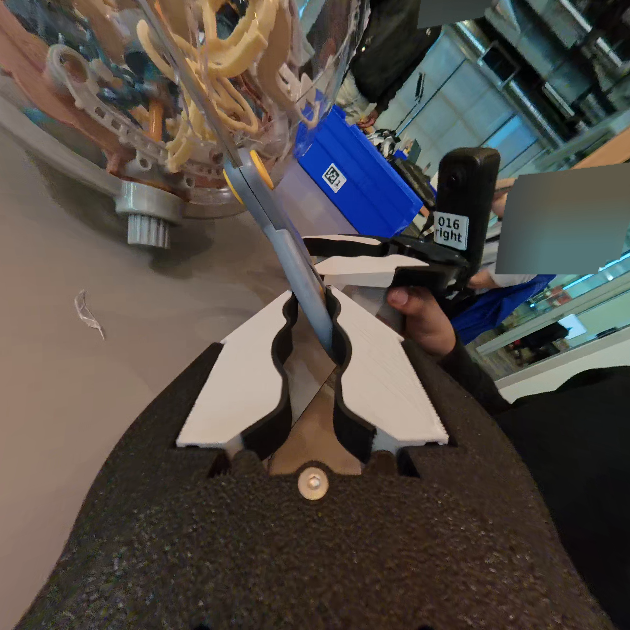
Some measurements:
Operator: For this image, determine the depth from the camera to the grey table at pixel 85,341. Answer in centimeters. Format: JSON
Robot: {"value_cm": 12}
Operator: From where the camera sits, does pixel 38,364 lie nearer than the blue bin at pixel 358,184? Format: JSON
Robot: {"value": true}
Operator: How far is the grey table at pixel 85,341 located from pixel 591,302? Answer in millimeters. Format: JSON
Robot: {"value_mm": 4286}
